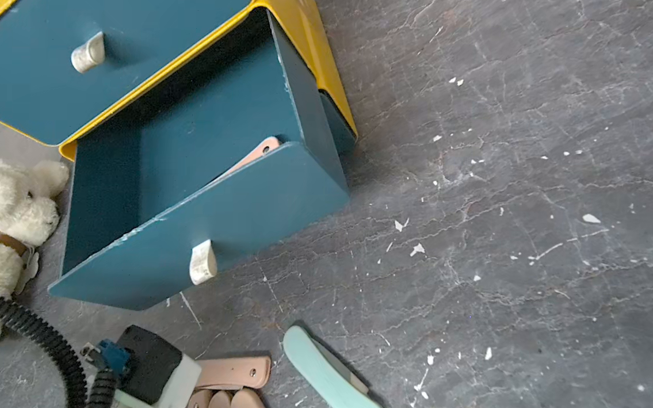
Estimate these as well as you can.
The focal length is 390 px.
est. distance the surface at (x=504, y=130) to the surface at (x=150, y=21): 9.8 inches
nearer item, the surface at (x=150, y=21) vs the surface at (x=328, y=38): the surface at (x=150, y=21)
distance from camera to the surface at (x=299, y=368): 11.2 inches
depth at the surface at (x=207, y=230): 9.0 inches
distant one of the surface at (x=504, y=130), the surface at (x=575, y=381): the surface at (x=504, y=130)
